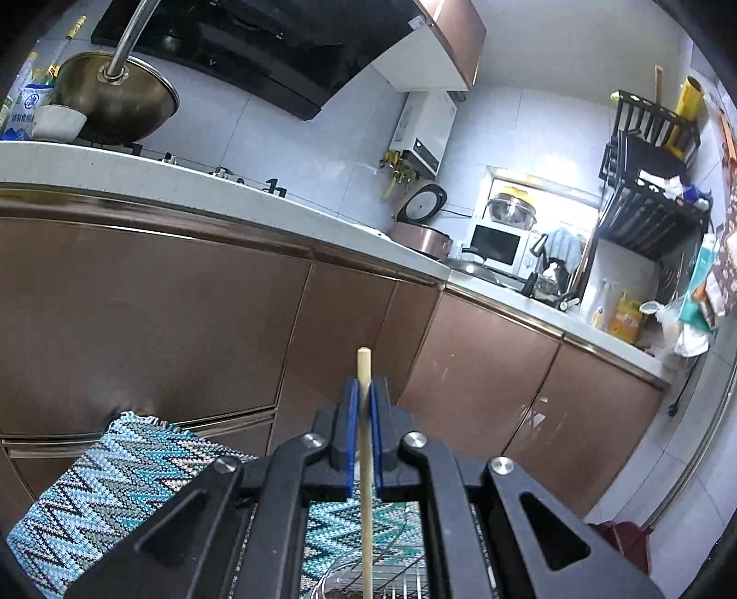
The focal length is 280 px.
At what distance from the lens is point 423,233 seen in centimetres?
131.3

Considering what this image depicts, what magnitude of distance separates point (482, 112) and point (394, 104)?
65.5cm

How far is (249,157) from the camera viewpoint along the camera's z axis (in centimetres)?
81.0

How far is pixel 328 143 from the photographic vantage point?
1023mm

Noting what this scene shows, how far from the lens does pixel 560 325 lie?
2.362 ft

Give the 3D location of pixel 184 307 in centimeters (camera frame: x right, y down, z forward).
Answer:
(-24.4, -0.5, 32.6)

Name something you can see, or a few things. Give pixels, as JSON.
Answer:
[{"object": "wooden chopstick", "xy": [366, 498]}, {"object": "wok", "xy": [115, 97]}]

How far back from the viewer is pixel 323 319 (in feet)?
1.831

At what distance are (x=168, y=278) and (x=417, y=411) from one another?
936mm

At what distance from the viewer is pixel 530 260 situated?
119.6 cm

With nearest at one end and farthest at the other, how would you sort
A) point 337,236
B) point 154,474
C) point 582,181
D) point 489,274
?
1. point 154,474
2. point 337,236
3. point 489,274
4. point 582,181

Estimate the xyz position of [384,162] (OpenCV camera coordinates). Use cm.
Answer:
(10.0, -74.9, 128.9)

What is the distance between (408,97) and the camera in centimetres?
117.9

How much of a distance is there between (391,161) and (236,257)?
3.849 feet

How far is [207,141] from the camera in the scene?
0.672 meters

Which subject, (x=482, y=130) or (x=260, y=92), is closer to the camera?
(x=260, y=92)

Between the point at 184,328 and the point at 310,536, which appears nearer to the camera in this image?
the point at 310,536

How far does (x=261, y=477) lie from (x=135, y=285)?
32.9cm
